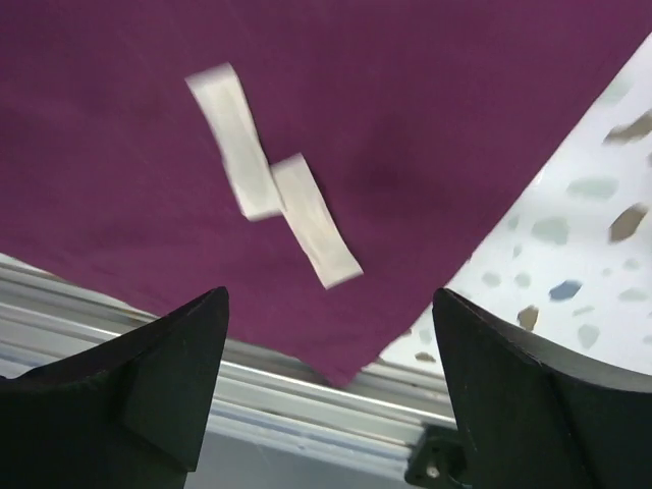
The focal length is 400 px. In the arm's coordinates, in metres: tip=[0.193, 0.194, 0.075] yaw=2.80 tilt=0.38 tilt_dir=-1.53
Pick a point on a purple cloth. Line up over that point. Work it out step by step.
Purple cloth: pixel (424, 109)
Spot straight below the gripper: (350, 219)
Gap right in the image ≈ 0.031 m
Gap up in the image ≈ 0.057 m
Image right, in the arm's axes = (cos(yaw), sin(yaw)) = (cos(2.80), sin(2.80)) = (-0.942, 0.335)
Image up, in the arm's axes = (-sin(yaw), cos(yaw)) = (-0.335, -0.942)
Move = gap right × image right + gap up × image up = 0.031 × (-0.942, 0.335) + 0.057 × (-0.335, -0.942) = (-0.048, -0.043) m
New position = tip + move = (0.193, 0.194) + (-0.048, -0.043) = (0.145, 0.151) m
Distance to move = √((-0.048)² + (-0.043)²) = 0.064 m
Already lined up (within 0.02 m)? 0.064 ≥ 0.02, so no
